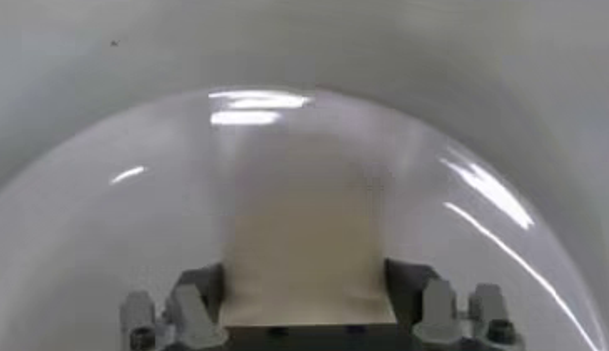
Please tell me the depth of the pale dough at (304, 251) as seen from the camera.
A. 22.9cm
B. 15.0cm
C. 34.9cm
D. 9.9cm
A
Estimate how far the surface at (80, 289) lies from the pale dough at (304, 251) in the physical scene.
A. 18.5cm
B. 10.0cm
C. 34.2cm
B
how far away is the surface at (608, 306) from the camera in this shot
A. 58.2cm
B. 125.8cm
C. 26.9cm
C
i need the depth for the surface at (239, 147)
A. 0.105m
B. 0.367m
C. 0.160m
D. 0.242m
D
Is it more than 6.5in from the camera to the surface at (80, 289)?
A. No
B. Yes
B
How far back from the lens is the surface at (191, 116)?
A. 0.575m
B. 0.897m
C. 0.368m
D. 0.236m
D
